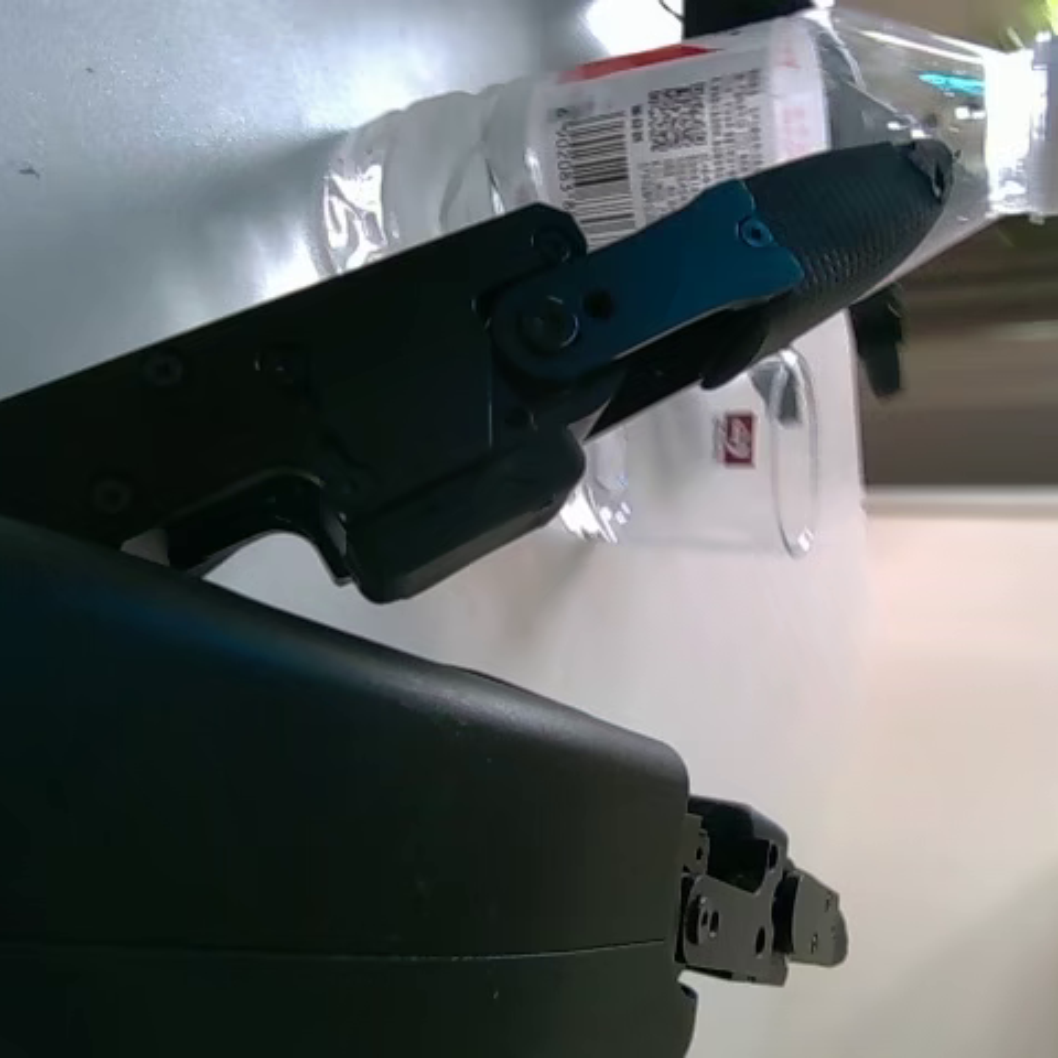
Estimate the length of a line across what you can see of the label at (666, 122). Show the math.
Actual size ≈ 5.5 cm
Endpoints: (544, 176), (817, 57)
Apparent size = sqrt((817 - 544)^2 + (176 - 57)^2) = 298 px
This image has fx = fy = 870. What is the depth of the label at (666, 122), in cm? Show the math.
Depth = focal length * actual size / apparent size = 870 * 5.5 / 298 = 16.1 cm
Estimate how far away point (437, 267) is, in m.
0.08
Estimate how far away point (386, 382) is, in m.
0.08
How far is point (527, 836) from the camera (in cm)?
7.2
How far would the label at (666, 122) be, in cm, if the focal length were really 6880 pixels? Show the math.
Depth = focal length * actual size / apparent size = 6880 * 5.5 / 298 = 127.0 cm
